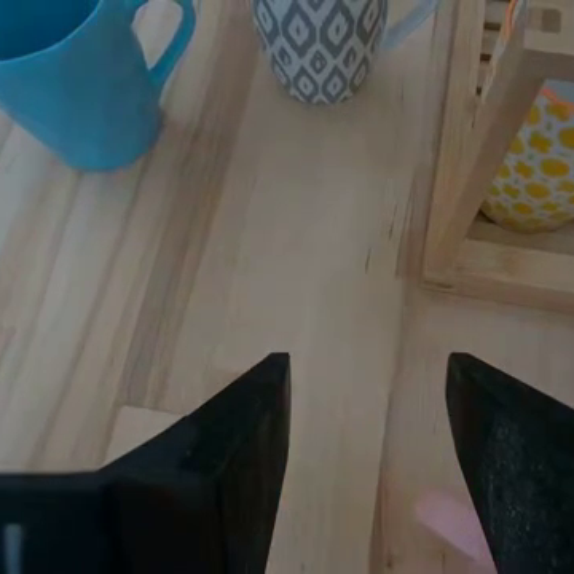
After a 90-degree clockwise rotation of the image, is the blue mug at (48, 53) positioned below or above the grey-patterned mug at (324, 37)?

above

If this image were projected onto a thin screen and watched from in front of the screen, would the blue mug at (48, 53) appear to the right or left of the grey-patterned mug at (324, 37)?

left

